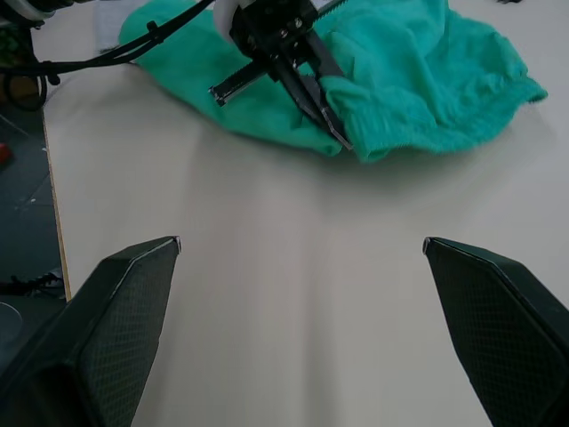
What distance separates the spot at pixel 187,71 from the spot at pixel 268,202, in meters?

0.14 m

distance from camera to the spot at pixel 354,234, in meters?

0.22 m

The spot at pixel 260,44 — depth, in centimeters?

21 cm

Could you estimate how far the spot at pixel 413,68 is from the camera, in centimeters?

25 cm

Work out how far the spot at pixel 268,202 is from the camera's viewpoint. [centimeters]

25 cm

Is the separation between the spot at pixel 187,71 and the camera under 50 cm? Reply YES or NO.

YES

